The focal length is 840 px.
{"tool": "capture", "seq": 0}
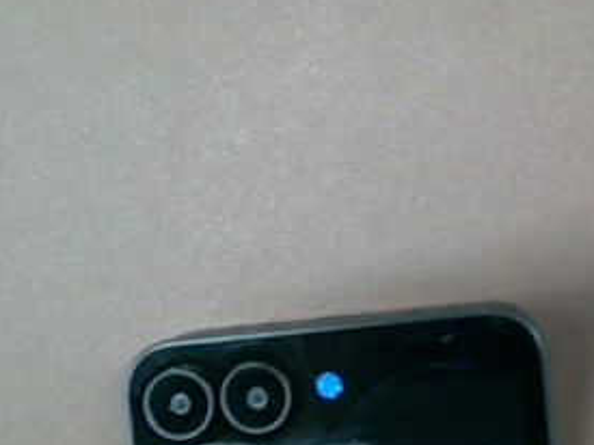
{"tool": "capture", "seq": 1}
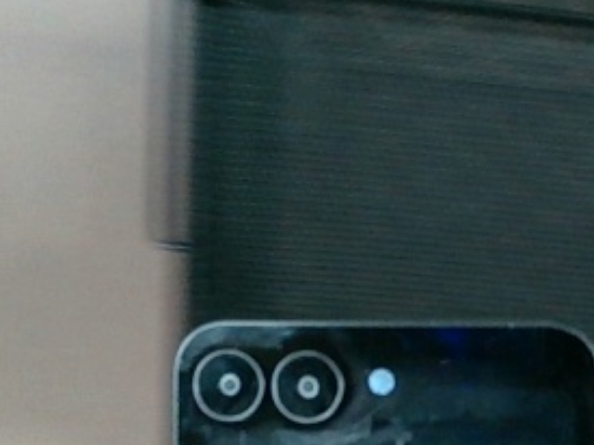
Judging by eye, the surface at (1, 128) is 0.45 metres from the camera.
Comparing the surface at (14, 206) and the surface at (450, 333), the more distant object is the surface at (14, 206).
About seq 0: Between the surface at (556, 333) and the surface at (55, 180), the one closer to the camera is the surface at (556, 333).
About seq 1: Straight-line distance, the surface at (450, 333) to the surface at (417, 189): 0.28 metres.
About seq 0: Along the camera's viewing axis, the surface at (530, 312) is 0.15 metres out.
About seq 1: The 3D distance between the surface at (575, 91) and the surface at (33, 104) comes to 0.27 metres.
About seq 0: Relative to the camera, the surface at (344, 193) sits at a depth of 0.15 metres.
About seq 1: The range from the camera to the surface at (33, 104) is 0.45 metres.
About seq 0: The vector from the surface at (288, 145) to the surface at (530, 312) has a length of 0.05 metres.
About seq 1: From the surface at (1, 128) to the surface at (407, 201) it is 0.21 metres.
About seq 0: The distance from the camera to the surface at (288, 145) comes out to 0.16 metres.
